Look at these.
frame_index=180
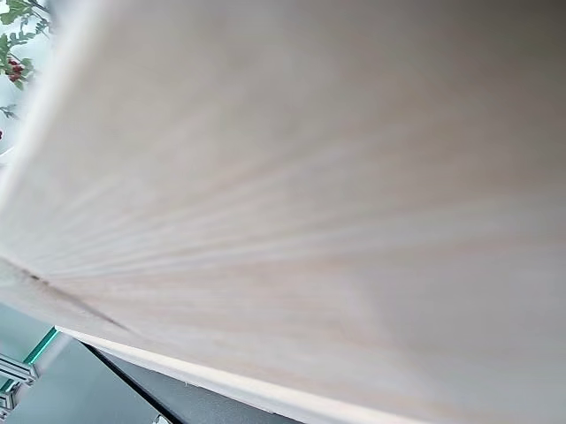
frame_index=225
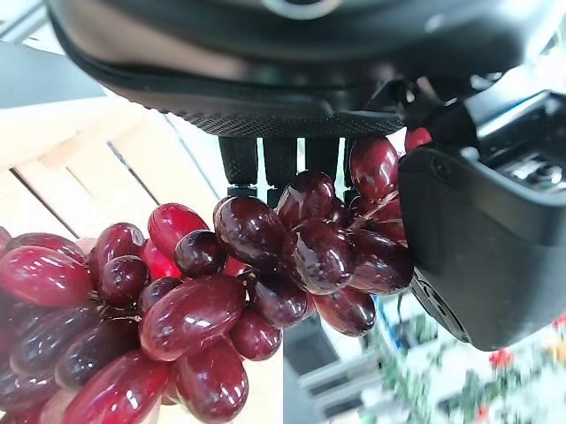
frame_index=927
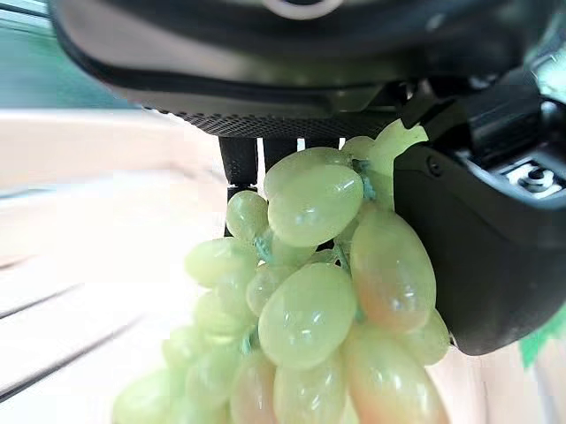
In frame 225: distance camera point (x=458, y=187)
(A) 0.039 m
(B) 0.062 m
B
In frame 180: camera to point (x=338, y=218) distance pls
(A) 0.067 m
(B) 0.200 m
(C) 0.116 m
A
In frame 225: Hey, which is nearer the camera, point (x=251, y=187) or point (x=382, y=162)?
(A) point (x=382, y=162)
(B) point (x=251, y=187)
A
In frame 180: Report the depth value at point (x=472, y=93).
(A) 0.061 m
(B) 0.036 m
A
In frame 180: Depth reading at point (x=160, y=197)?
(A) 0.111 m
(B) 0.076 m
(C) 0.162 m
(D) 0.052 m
B
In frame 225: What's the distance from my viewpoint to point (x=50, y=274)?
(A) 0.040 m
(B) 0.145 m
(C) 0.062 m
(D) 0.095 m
D
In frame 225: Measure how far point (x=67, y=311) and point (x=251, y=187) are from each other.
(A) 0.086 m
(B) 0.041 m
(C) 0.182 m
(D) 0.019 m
A
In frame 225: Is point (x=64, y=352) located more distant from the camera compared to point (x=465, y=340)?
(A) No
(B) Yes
A
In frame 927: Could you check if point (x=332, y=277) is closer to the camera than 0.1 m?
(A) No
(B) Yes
B
